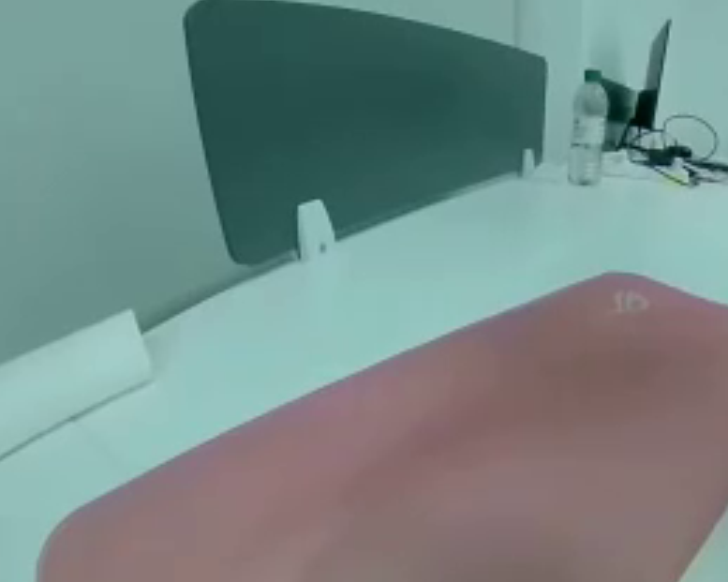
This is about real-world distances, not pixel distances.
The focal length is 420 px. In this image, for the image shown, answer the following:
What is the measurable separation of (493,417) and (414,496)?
5.4 cm

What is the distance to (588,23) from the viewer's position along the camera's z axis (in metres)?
1.201

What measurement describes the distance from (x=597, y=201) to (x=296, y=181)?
18.66 inches

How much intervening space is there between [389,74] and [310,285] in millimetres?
297

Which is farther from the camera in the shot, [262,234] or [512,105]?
[512,105]

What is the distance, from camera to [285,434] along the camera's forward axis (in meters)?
0.190

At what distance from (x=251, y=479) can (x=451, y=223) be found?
17.74 inches

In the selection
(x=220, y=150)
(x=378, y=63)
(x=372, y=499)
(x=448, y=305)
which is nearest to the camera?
(x=372, y=499)

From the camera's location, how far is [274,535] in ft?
0.465

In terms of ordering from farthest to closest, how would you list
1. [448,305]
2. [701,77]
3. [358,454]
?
[701,77]
[448,305]
[358,454]

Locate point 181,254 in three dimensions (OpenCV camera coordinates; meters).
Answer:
(-0.245, -0.055, 0.600)

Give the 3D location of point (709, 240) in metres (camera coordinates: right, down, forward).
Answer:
(0.424, -0.092, 0.438)

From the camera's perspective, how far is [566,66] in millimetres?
1239

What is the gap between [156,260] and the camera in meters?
0.604

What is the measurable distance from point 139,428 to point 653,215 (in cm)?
66.6

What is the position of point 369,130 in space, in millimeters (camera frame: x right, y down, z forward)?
(2, -191, 529)

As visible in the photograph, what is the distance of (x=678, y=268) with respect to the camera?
35.6 centimetres

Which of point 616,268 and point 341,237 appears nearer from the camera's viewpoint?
point 616,268

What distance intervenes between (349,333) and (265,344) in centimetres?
6.1

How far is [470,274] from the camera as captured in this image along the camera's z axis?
383 mm

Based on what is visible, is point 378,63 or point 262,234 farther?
point 378,63

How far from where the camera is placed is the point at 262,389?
0.261 metres

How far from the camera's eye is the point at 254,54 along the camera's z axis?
396mm
